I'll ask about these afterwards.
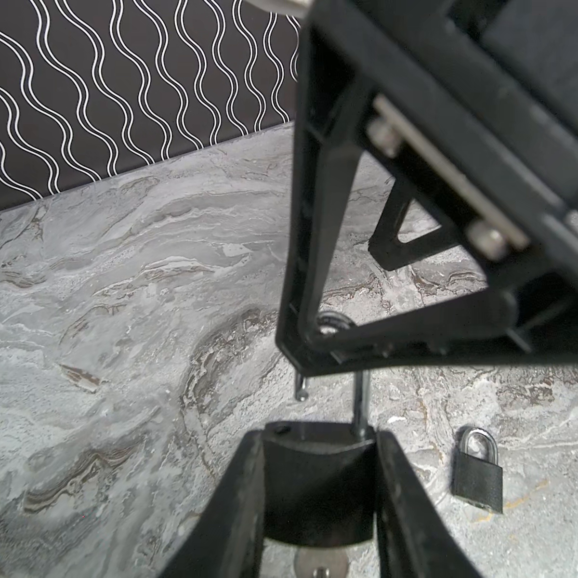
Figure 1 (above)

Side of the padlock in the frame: right.
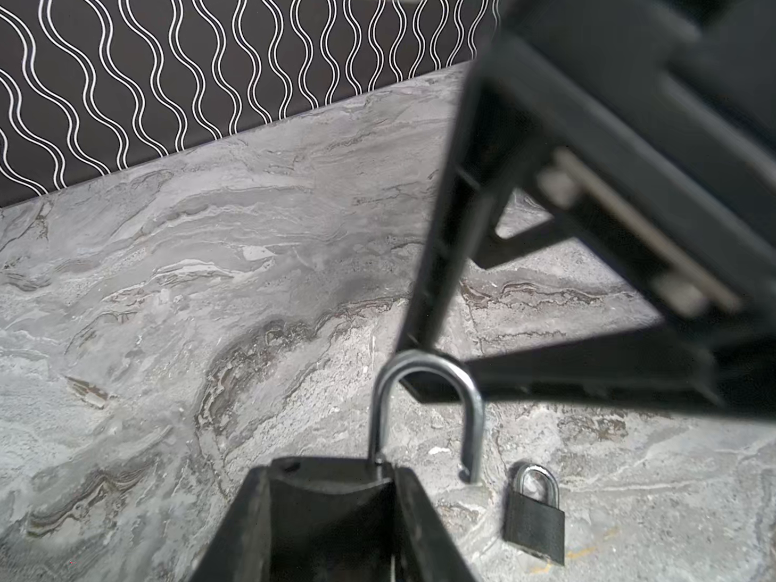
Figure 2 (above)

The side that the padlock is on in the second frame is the right.
